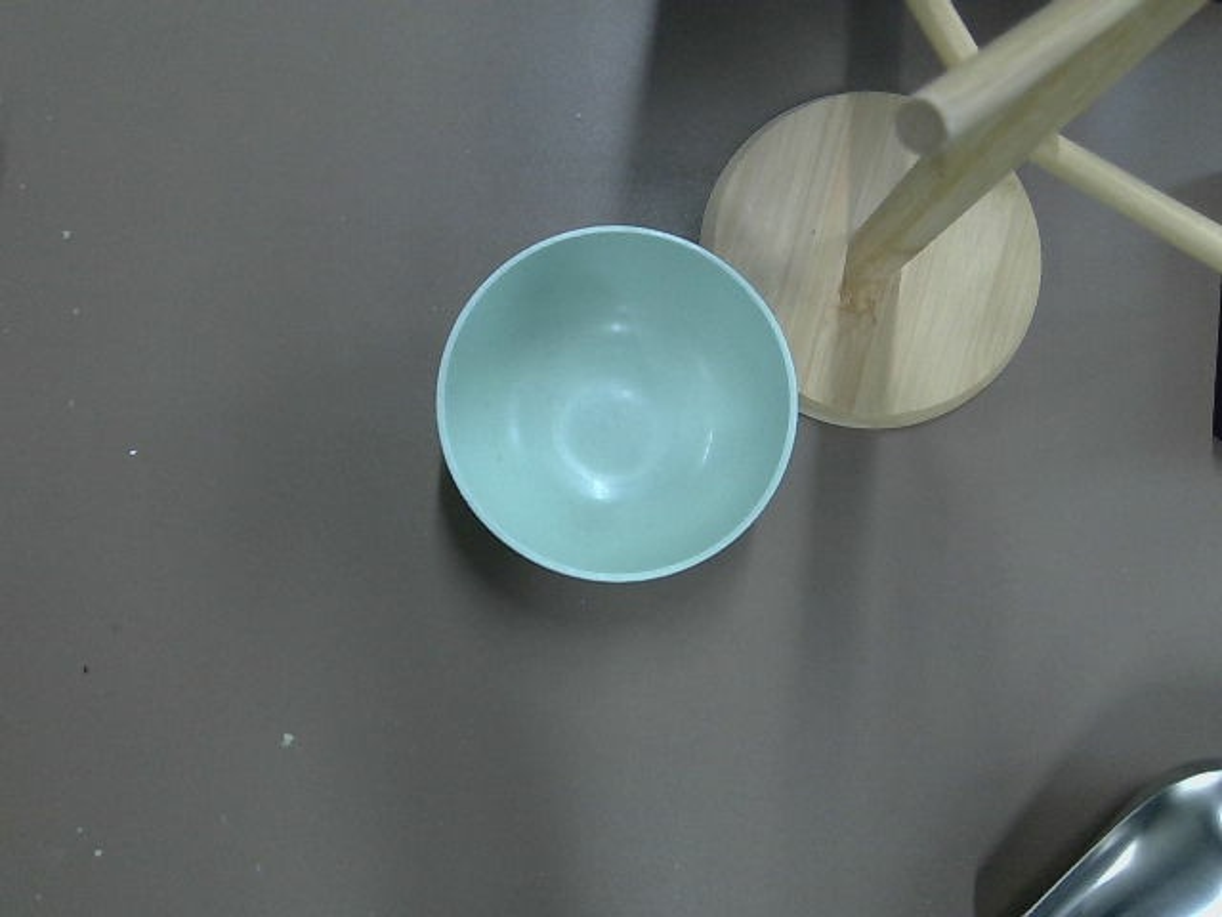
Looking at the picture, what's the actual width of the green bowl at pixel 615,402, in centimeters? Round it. approximately 13 cm
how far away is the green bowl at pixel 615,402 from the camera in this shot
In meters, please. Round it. approximately 0.38 m
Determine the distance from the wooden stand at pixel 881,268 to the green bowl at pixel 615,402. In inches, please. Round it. approximately 5 in
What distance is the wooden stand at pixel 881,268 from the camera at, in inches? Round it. approximately 14 in
